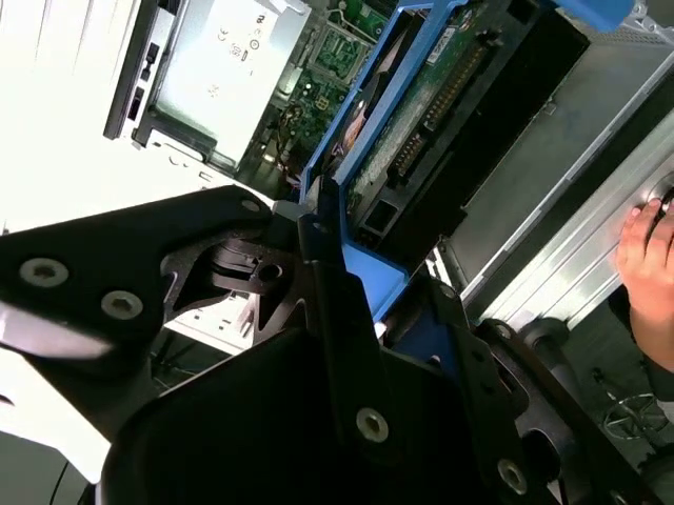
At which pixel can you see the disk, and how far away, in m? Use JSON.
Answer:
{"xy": [442, 126], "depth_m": 0.119}

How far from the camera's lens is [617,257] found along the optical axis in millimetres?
546

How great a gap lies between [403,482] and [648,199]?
1.956 ft

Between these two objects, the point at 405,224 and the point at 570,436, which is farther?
the point at 405,224

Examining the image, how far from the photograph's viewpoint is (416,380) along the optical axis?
0.289 feet

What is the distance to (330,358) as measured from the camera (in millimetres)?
75

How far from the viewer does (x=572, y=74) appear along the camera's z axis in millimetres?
430

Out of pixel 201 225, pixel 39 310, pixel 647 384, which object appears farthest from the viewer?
pixel 647 384

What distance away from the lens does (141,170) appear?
1.682 ft

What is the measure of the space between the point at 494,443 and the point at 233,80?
30.3 cm

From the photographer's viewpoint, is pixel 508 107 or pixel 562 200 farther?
pixel 562 200

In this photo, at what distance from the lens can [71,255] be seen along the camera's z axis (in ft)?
0.233

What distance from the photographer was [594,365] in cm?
172.1

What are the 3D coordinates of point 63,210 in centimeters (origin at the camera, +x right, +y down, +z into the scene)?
(-35.8, -5.2, 54.4)

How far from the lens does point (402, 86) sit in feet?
0.455

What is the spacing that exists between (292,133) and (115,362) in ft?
1.379

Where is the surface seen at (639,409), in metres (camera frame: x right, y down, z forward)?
(1.226, 0.643, 1.660)

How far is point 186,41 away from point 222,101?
46mm
